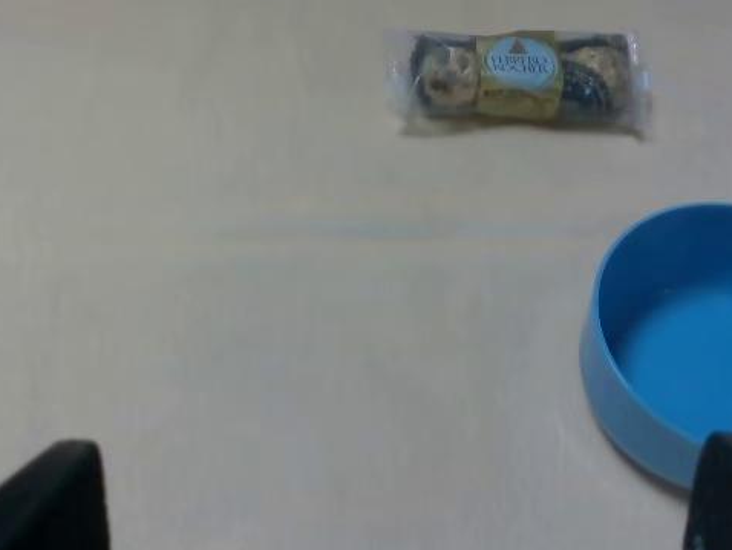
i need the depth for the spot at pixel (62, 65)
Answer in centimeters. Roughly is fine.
Estimated at 49 centimeters.
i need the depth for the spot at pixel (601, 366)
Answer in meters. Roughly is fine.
Estimated at 0.35 meters.
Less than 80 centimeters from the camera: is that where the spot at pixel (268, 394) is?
Yes.
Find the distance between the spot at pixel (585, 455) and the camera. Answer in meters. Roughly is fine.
Looks like 0.36 meters.
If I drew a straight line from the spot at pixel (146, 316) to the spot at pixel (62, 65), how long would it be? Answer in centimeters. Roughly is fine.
~17 centimeters
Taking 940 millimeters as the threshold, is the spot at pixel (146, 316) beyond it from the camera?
No.
